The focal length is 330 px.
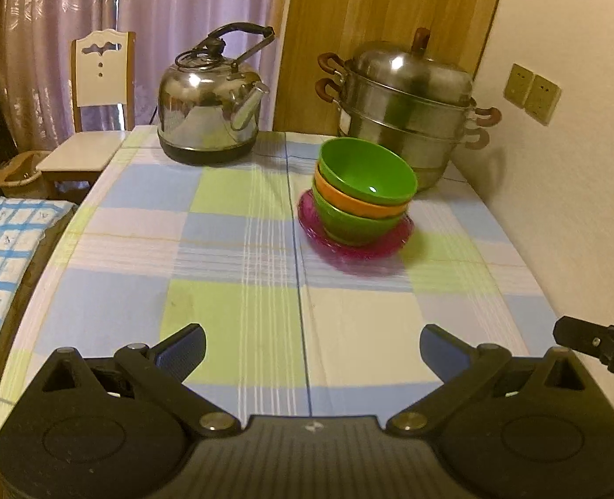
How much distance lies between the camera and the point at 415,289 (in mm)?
484

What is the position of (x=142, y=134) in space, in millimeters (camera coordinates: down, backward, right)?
(-284, -711, -411)

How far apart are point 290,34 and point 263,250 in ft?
1.679

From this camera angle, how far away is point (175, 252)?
0.466 m

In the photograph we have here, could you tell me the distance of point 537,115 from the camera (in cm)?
52.3

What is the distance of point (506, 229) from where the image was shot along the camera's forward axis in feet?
2.123

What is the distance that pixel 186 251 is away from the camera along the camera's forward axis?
1.543 feet

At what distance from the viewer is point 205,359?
0.355m

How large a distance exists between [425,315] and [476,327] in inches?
3.40

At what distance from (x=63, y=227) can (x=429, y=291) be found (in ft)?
3.633

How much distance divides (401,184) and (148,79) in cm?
151.3

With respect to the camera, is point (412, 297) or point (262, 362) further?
point (412, 297)

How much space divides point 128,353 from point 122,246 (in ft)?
1.427

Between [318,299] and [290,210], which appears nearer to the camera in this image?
[318,299]

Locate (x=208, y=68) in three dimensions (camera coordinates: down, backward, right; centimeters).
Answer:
(-34.7, -54.5, -19.1)

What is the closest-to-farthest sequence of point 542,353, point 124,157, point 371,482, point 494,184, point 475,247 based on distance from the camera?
point 371,482 → point 542,353 → point 475,247 → point 124,157 → point 494,184

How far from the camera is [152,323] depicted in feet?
1.225

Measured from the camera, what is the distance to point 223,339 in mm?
380

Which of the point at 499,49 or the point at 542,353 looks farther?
the point at 499,49

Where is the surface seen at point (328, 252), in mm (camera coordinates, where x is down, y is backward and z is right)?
(5, -516, 34)

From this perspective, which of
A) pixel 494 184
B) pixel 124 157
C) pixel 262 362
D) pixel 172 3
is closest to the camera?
pixel 262 362

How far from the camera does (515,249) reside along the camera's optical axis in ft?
1.961

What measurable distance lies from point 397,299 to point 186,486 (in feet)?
1.482
